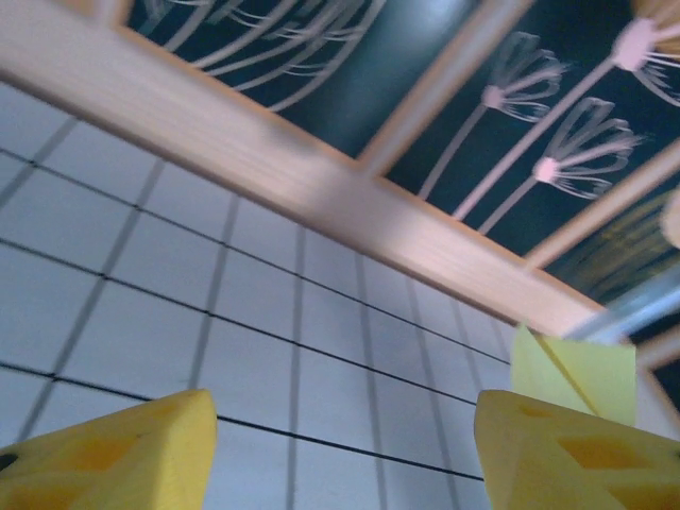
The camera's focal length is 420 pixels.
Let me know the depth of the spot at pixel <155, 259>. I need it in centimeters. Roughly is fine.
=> Roughly 42 centimeters
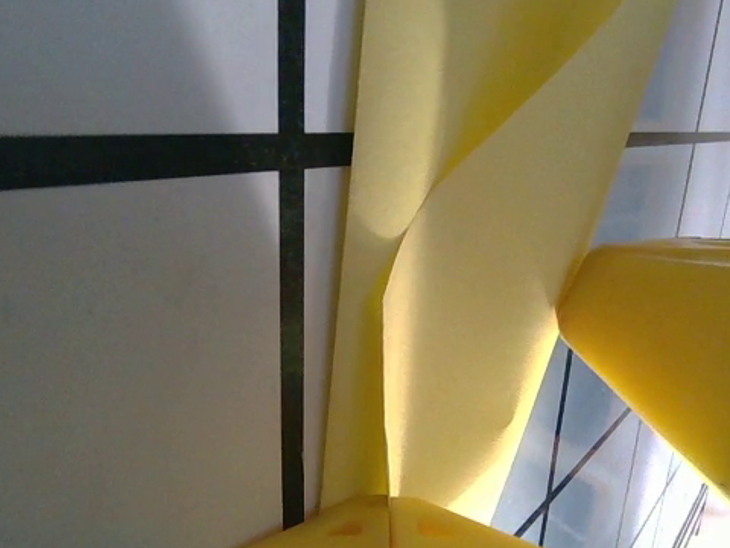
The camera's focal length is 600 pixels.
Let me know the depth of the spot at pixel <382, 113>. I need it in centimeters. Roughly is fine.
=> Roughly 8 centimeters
